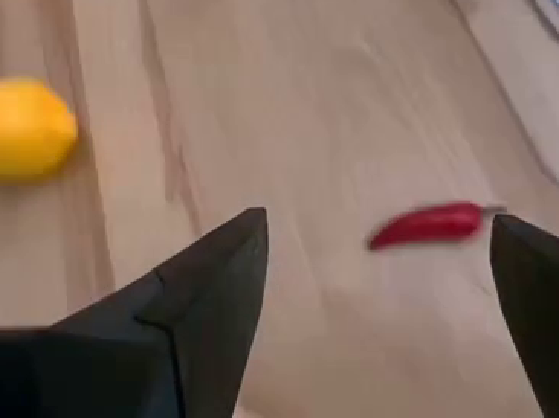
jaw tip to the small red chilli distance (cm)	12.5
